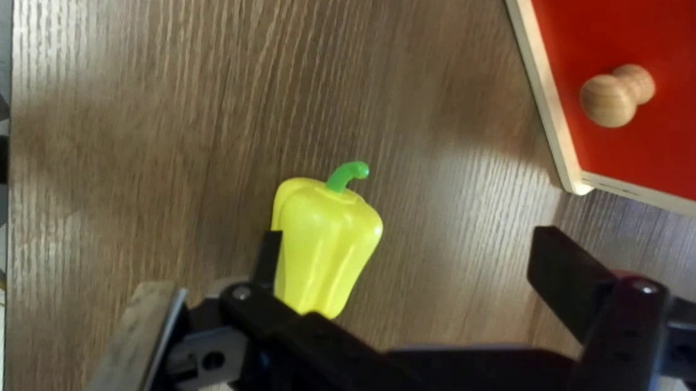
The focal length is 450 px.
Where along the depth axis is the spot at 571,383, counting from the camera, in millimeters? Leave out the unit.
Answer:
76
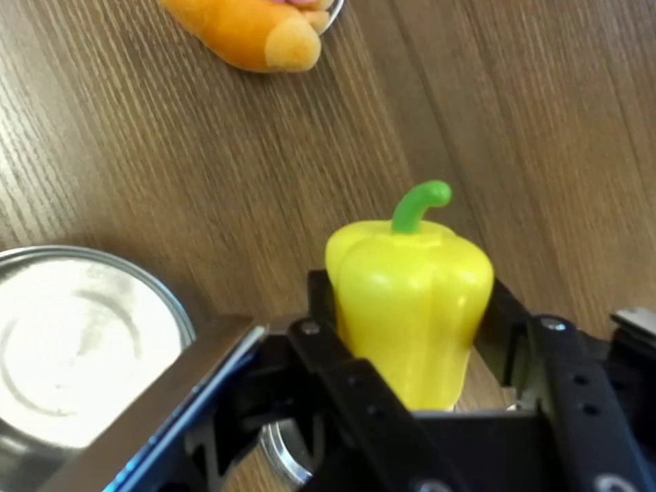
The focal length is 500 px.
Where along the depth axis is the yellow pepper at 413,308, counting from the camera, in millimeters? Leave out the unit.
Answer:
145
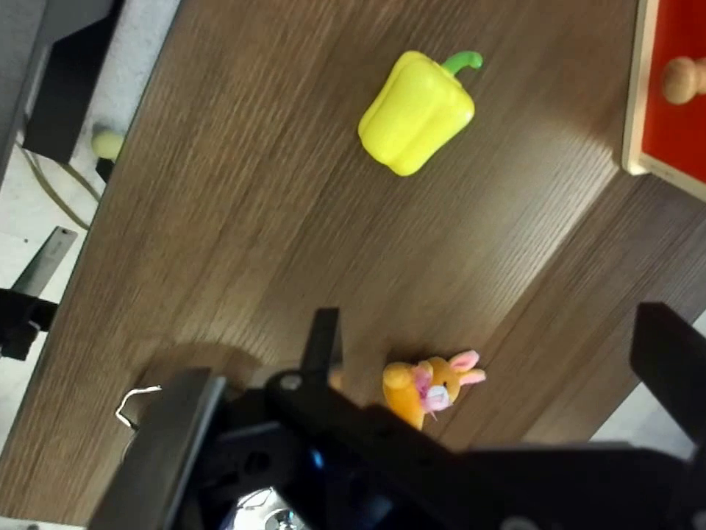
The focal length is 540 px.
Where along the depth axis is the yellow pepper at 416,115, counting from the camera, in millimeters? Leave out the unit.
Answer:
274
